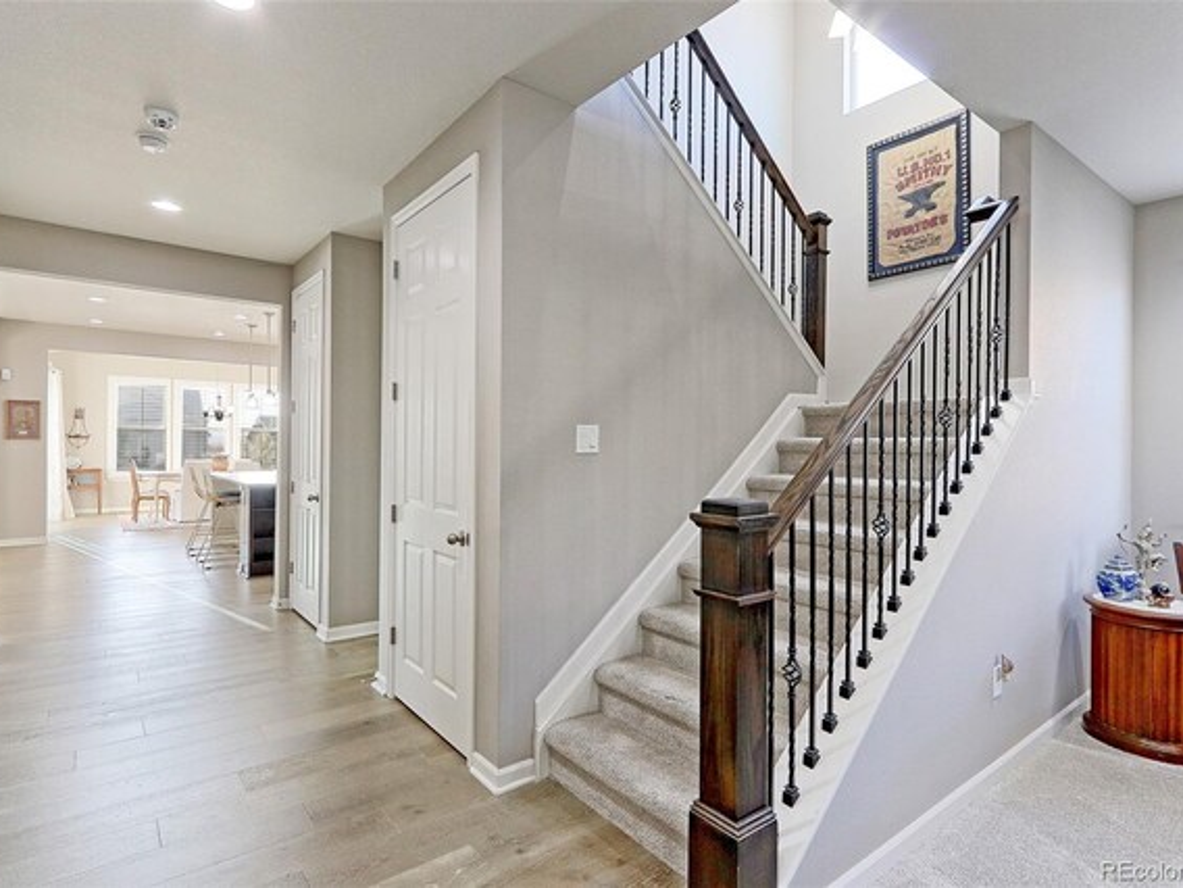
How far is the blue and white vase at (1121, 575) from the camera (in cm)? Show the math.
Opposite edges: (1095, 578), (1141, 579)
Physical size ≈ 20.8 cm
Size in the image = √((1141 − 1095)² + (579 − 578)²) = 46 px
Focal length ≈ 660 px
Distance = focal length × physical size / size in the image = 660 × 20.8 / 46 = 298.4 cm
